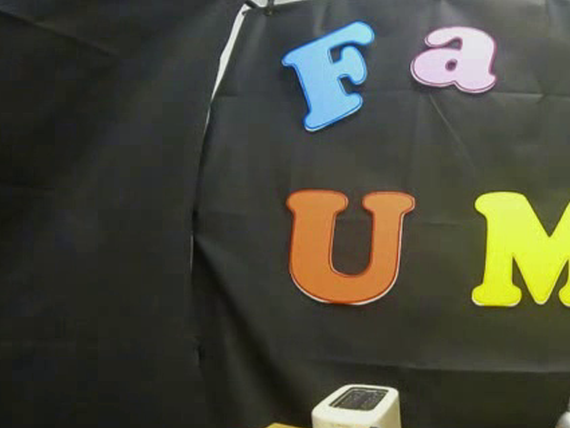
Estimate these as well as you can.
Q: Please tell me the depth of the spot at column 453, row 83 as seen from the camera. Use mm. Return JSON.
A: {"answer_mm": 933}
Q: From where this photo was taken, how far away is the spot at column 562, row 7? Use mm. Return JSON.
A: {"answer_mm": 871}
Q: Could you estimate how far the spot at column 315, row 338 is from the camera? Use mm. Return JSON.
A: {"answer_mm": 924}
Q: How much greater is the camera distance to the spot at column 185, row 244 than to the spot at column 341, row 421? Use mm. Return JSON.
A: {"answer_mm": 489}
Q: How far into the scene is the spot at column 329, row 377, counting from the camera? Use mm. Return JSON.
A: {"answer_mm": 896}
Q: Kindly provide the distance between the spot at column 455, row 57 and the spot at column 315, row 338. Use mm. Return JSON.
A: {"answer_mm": 829}
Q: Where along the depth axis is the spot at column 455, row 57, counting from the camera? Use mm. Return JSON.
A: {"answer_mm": 950}
